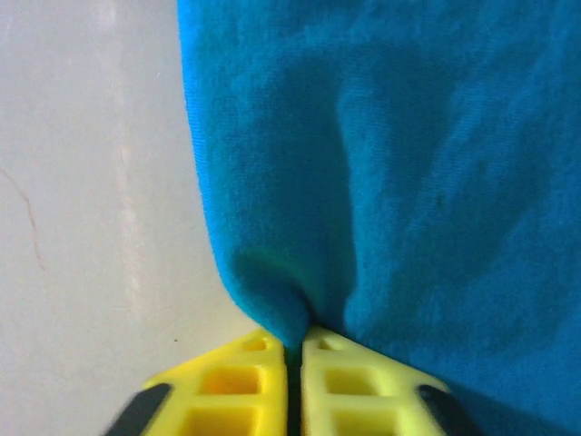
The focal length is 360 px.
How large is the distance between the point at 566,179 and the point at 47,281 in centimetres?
13.3

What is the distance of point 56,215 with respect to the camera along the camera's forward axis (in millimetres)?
95

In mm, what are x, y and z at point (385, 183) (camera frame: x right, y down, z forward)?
(21, -8, 79)

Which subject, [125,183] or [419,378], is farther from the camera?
[125,183]

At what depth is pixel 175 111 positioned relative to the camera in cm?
8.8

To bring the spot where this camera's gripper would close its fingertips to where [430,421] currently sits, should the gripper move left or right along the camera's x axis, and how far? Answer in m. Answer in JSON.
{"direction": "right", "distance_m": 0.020}

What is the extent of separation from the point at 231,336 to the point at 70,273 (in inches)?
1.87

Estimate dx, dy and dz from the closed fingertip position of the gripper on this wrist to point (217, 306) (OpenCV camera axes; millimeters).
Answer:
(-21, -10, 2)

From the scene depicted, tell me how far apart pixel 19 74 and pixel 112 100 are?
2.5 cm

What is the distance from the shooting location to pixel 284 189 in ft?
0.26

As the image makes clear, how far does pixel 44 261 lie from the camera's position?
0.320 feet

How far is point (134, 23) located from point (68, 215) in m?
0.05

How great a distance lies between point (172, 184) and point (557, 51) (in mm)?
92

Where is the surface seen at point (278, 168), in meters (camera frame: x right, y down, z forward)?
(-0.002, -0.011, 0.077)

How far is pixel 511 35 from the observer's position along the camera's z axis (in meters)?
0.07

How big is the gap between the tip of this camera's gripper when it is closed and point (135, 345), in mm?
45

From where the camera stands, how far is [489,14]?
75 mm

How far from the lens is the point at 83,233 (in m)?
0.10

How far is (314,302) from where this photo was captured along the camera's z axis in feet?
0.28

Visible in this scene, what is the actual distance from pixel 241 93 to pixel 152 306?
0.06 meters

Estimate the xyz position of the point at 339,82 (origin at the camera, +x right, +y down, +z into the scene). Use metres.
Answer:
(0.011, -0.029, 0.077)

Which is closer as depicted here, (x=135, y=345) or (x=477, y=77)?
(x=477, y=77)

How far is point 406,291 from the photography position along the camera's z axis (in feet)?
0.27

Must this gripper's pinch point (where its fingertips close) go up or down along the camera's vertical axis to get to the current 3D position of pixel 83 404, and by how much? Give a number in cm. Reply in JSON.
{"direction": "down", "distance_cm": 2.1}
